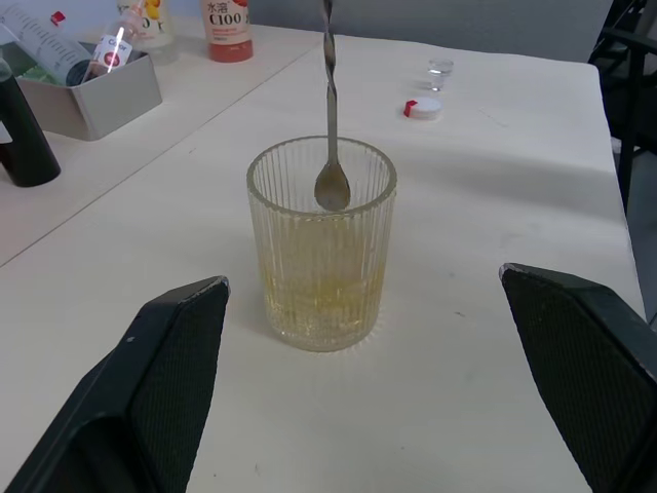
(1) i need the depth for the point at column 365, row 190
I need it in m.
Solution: 0.209 m
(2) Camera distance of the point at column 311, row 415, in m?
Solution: 0.194 m
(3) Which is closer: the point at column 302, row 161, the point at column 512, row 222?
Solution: The point at column 302, row 161
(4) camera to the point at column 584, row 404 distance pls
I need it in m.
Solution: 0.070 m
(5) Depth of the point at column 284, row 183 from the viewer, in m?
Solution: 0.209 m
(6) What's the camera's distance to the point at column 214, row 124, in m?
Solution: 0.426 m
